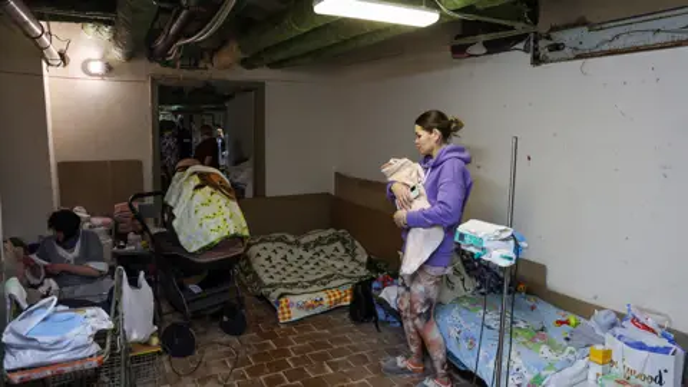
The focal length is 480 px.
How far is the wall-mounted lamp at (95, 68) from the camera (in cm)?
488.7
